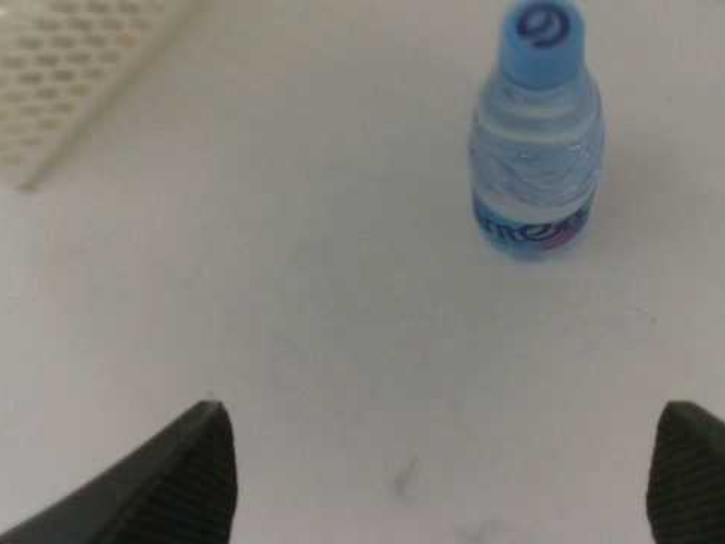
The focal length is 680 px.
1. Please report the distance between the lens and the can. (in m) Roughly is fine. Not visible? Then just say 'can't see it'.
can't see it
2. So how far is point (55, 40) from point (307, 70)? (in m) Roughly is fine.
around 0.15 metres
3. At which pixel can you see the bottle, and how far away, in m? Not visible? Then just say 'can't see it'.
(536, 144), 0.28 metres
